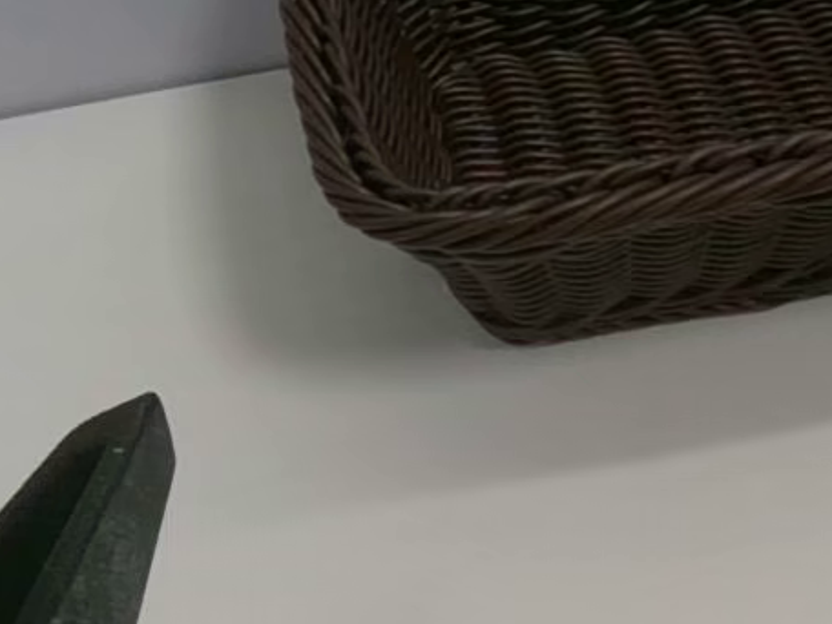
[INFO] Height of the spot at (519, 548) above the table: 0.0 cm
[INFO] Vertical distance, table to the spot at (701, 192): 9.8 cm
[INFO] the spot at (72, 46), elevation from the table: 2.7 cm
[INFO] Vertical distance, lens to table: 31.2 cm
